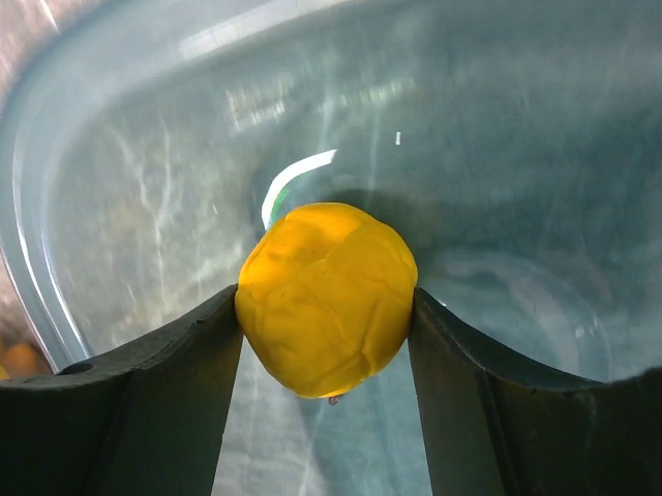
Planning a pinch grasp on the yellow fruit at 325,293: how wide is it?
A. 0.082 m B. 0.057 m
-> B. 0.057 m
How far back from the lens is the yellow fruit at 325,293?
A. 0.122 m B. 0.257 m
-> A. 0.122 m
